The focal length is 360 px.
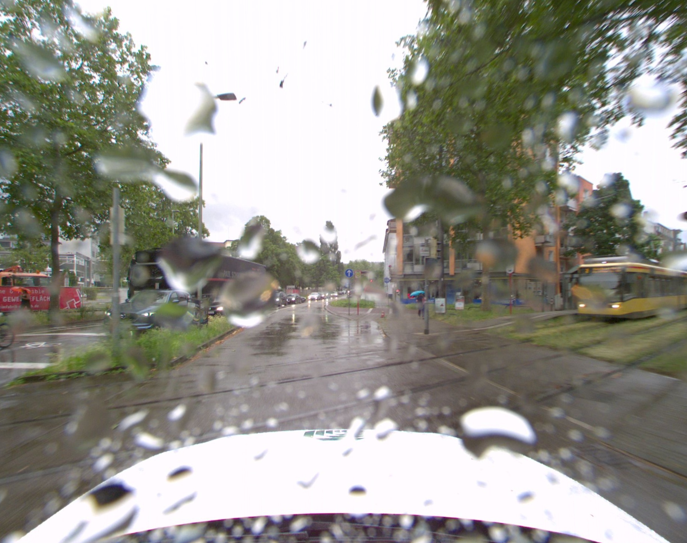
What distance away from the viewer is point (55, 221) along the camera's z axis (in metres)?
17.7

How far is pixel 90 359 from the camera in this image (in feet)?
22.5

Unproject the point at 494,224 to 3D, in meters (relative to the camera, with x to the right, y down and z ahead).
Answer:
(11.30, -3.46, 28.28)

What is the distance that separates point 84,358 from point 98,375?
0.72m

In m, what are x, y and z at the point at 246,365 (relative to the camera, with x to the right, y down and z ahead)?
(-2.14, 2.03, 7.75)

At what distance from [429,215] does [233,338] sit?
18.6 metres

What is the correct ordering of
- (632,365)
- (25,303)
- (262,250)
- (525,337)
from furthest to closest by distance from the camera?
1. (262,250)
2. (25,303)
3. (525,337)
4. (632,365)

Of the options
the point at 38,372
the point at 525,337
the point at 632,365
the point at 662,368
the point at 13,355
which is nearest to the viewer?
the point at 38,372

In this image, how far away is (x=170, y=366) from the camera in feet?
23.9

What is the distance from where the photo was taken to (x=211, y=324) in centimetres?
1278

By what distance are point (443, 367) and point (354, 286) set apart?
58.0 ft

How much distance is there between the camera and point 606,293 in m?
18.4

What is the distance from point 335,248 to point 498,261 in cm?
1701

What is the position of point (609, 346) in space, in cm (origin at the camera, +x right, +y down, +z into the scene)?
(728, 205, 1026)

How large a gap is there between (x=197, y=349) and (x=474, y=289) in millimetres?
30884

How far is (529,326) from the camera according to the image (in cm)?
1583

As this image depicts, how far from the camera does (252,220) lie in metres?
67.7

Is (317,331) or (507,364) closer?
(507,364)

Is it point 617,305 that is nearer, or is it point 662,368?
point 662,368

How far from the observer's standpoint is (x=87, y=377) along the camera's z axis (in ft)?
21.4

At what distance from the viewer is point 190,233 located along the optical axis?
3766 centimetres

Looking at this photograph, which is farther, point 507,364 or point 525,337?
point 525,337

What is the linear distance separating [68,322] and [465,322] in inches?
773
